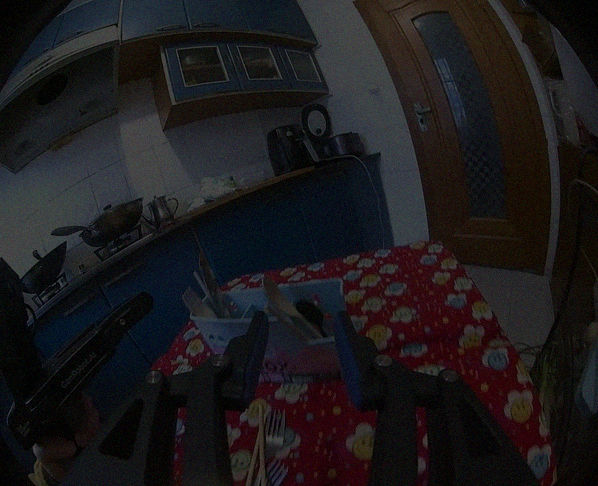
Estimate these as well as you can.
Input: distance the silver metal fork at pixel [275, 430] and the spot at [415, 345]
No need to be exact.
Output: 204 millimeters.
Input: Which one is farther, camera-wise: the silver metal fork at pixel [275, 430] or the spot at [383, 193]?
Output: The spot at [383, 193].
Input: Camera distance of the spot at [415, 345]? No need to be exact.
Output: 261 millimeters.
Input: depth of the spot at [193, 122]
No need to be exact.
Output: 1065 millimeters.
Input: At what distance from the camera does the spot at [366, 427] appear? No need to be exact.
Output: 174 millimeters.
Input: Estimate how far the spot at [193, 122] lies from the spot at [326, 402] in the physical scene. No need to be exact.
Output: 1439 millimeters.
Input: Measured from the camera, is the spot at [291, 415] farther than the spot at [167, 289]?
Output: Nope.
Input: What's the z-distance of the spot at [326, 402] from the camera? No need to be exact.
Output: 220 millimeters.
